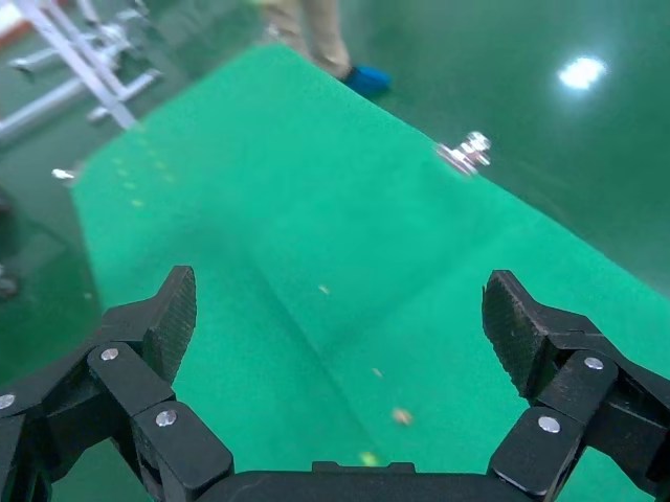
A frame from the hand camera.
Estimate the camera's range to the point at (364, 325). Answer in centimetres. The point at (364, 325) is at a depth of 53.6cm.
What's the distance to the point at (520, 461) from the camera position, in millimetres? Looking through the camera, the point at (520, 461) is about 76mm away.
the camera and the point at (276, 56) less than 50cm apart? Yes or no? No.
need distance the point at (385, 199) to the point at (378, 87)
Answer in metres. A string stretched from the point at (385, 199) to the point at (378, 87) would measure 1.336m.
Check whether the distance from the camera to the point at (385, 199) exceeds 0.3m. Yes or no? Yes.
